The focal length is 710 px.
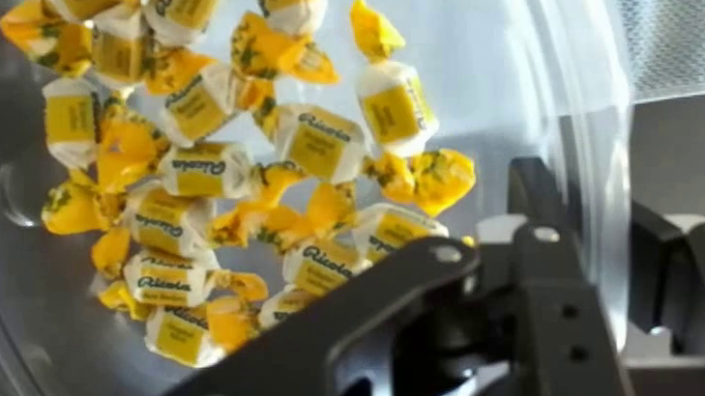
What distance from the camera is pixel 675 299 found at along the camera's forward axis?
9.9 centimetres

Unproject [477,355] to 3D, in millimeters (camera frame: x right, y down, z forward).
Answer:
(22, 28, 126)

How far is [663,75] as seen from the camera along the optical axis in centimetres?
40.2

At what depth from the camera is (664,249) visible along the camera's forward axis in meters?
0.12

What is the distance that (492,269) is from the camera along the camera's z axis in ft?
0.41

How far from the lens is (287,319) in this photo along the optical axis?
10.7 cm

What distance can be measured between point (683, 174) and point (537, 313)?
1.249 ft

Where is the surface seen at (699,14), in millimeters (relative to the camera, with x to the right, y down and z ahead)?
(209, -110, 402)

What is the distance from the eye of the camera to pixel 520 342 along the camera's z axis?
9.1cm

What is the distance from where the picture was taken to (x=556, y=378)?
83 millimetres

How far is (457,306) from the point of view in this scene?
0.12m

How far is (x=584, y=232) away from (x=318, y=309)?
65mm

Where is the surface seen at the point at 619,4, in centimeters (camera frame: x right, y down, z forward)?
(15.1, -11.0, 38.1)

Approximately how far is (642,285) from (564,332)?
28 millimetres

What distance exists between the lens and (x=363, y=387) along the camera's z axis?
105 millimetres

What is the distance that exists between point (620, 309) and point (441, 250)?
3.9cm
